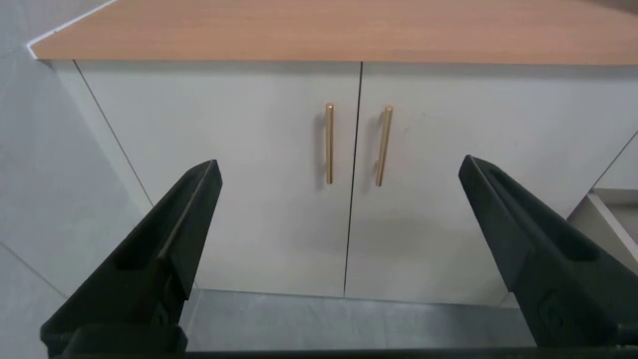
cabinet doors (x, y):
355,199
